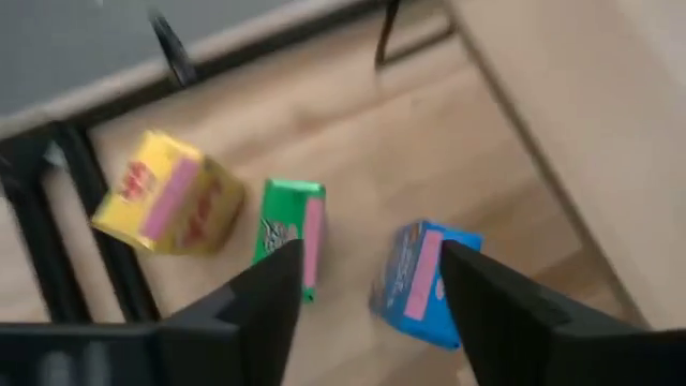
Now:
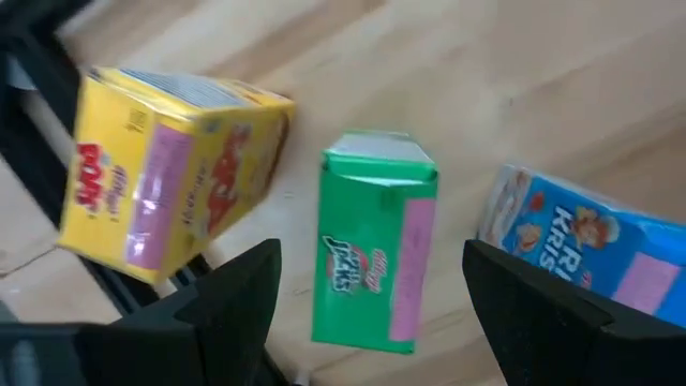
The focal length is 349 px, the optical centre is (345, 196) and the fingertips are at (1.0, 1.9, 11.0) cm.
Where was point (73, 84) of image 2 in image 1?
[95, 169]
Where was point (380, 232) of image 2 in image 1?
[293, 214]
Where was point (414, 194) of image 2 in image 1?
[312, 195]
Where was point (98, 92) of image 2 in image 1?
[153, 138]
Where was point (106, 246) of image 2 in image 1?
[129, 223]
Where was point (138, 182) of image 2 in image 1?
[162, 184]
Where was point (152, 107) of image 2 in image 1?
[180, 148]
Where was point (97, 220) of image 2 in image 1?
[128, 205]
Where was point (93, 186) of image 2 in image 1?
[133, 185]
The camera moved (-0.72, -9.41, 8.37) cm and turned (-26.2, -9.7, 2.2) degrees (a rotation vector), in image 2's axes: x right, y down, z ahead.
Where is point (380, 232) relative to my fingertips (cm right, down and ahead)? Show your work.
In image 1: (293, 214)
Lens distortion: small
Corrected for the turn = (293, 214) rotated by (26.2, 9.7, -2.2) degrees = (349, 47)
Parallax in y = 47 - 232 = -185 px
Pixels from centre = 47 - 196 = -149 px
Depth = (focal length * move down - pixels from centre * move ahead) / parallax = (349 * (-9.41) - (-149) * 8.37) / (-185) = (-3284.09 - (-1247.13)) / (-185) = -2036.96 / (-185) = 11.0 cm
Right of the camera = (x - centre x) * depth / focal length = (380 - 345) * 11.0 / 349 = 1.1 cm
Down from the camera = (y - centre y) * depth / focal length = (232 - 196) * 11.0 / 349 = 1.1 cm
From the fingertips = (right, down, depth) - fingertips = (1.1, 1.1, 11.0) - (1.0, 1.9, 11.0) = (0.1, -0.8, 0.0) cm
If I closed now, would that point be between the fingertips? yes
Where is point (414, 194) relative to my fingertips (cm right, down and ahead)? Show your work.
In image 1: (312, 195)
Lens distortion: small
Corrected for the turn = (312, 195) rotated by (26.2, 9.7, -2.2) degrees = (369, 23)
Parallax in y = 23 - 194 = -171 px
Pixels from centre = 23 - 196 = -173 px
Depth = (focal length * move down - pixels from centre * move ahead) / parallax = (349 * (-9.41) - (-173) * 8.37) / (-171) = (-3284.09 - (-1448.01)) / (-171) = -1836.08 / (-171) = 10.7 cm
Right of the camera = (x - centre x) * depth / focal length = (414 - 345) * 10.7 / 349 = 2.1 cm
Down from the camera = (y - centre y) * depth / focal length = (194 - 196) * 10.7 / 349 = -0.1 cm
From the fingertips = (right, down, depth) - fingertips = (2.1, -0.1, 10.7) - (1.0, 1.9, 11.0) = (1.1, -2.0, -0.3) cm
If I closed now, would that point be between the fingertips? no
